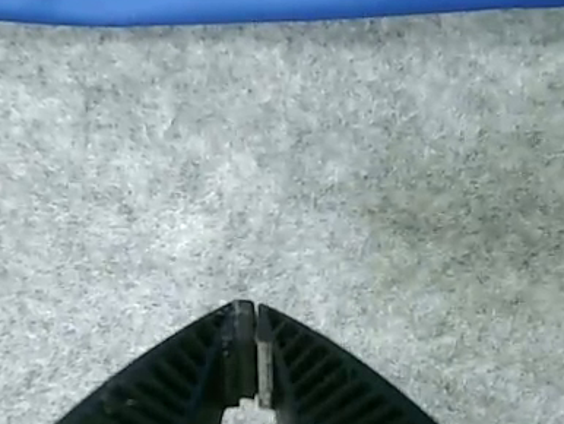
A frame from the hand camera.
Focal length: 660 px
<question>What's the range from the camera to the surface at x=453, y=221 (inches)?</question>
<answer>around 6.6 inches</answer>
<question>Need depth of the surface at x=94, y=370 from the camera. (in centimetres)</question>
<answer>around 18.2 centimetres</answer>
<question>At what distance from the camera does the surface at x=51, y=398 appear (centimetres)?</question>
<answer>around 18.5 centimetres</answer>
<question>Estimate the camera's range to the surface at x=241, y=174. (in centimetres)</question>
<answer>around 16.7 centimetres</answer>
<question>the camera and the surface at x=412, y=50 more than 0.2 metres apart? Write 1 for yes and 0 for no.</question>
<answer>0</answer>
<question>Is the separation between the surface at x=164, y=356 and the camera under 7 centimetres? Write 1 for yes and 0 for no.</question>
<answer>0</answer>
